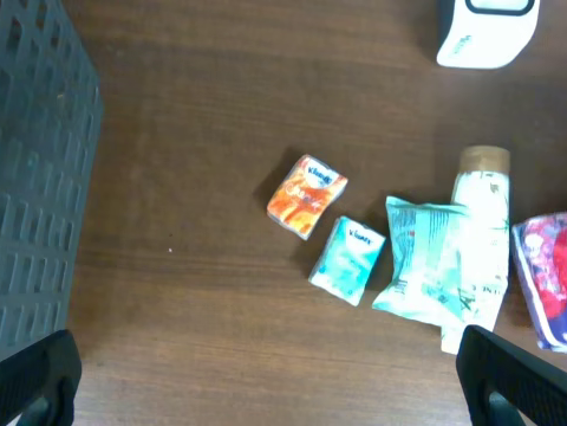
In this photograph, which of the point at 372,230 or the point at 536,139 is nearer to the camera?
the point at 372,230

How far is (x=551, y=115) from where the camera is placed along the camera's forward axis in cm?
46.0

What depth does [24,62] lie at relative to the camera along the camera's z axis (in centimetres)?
25.3

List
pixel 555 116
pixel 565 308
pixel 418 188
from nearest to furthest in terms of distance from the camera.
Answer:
1. pixel 565 308
2. pixel 418 188
3. pixel 555 116

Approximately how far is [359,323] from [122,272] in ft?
0.827

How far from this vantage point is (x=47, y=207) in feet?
1.028

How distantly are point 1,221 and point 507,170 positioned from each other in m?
0.442

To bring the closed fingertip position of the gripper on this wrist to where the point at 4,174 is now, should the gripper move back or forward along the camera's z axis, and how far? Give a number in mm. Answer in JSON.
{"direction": "forward", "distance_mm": 148}

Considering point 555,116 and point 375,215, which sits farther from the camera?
point 555,116

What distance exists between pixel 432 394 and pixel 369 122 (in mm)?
297

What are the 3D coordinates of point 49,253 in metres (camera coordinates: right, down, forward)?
(-0.203, 0.035, 0.324)

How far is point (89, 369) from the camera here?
0.373 meters

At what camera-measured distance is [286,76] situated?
0.450m

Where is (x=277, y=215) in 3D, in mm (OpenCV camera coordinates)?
(-7, 3, 392)

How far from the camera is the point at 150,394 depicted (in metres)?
0.373

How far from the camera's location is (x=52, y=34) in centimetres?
28.9

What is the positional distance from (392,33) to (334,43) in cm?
7.3

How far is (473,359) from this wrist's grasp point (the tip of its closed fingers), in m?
0.048

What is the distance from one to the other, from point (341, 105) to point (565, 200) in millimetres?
274

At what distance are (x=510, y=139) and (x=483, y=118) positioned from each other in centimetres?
3.9

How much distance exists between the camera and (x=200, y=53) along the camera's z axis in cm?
44.9

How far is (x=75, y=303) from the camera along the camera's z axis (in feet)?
1.261

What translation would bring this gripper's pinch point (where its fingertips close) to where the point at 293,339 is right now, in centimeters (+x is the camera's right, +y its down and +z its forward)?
(1.4, 9.4, 29.6)

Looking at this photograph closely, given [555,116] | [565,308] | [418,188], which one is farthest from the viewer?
[555,116]

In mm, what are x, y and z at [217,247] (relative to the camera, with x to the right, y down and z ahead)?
(-70, 37, 405)

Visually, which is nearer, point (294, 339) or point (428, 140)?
point (294, 339)

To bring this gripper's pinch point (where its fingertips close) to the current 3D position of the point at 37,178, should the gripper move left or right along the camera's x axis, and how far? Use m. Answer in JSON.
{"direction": "left", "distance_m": 0.187}
